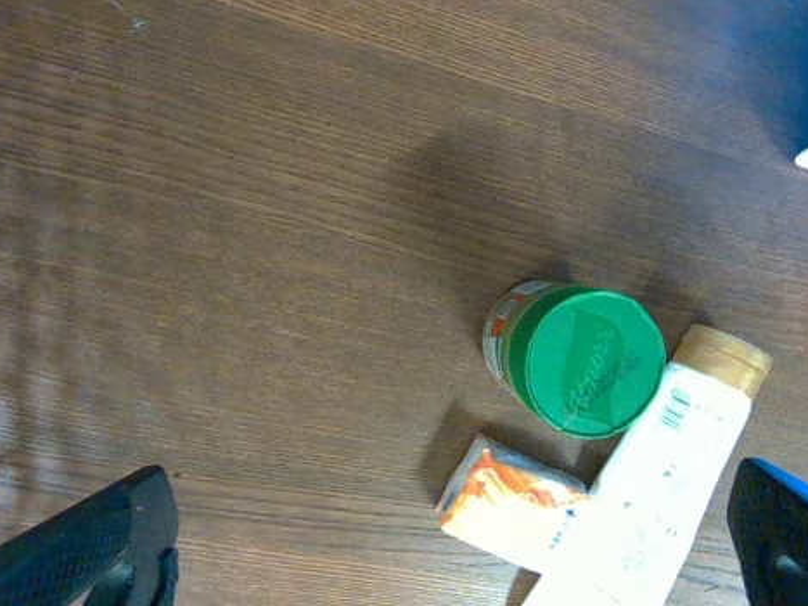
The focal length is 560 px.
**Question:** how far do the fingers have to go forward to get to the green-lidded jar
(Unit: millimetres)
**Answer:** 138 mm.

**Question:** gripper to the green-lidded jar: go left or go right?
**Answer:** Right.

